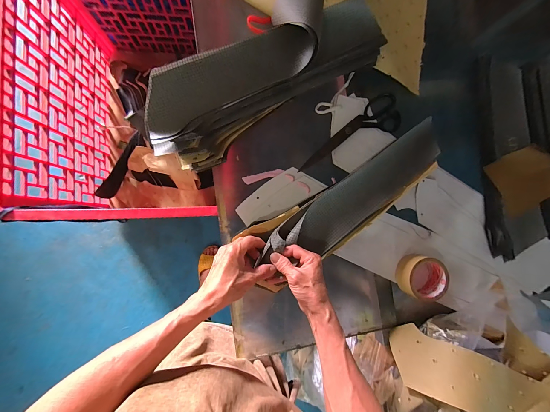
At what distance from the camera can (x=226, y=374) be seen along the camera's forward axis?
324 mm

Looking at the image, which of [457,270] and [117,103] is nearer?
[457,270]

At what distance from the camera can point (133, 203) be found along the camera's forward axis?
1.030m

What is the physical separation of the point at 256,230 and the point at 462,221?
48.9 centimetres

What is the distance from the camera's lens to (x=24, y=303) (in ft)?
3.268

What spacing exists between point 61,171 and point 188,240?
0.518 metres

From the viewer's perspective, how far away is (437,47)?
174.2 centimetres

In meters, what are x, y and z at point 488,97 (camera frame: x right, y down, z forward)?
(0.498, -0.253, 0.558)

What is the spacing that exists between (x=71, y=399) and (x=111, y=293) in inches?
38.52

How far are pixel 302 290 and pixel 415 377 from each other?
0.297 metres

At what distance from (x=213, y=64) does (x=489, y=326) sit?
75.5 cm

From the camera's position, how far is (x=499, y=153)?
55.2 centimetres

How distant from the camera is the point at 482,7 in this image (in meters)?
1.359

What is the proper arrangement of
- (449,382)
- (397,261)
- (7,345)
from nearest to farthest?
(449,382), (397,261), (7,345)

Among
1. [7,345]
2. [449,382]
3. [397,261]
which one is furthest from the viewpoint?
[7,345]

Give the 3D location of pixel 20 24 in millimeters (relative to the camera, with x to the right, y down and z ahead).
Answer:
(-666, -477, 625)

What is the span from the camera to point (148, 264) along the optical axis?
1.075 meters

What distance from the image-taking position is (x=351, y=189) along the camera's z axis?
469mm

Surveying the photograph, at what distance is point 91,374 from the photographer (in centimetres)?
26.2

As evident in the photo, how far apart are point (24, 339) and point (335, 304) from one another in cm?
130.4

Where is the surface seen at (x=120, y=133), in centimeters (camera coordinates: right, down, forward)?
(-65.9, -30.9, 102.2)

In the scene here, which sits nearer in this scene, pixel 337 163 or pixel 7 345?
pixel 337 163

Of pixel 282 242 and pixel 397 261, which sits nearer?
pixel 282 242
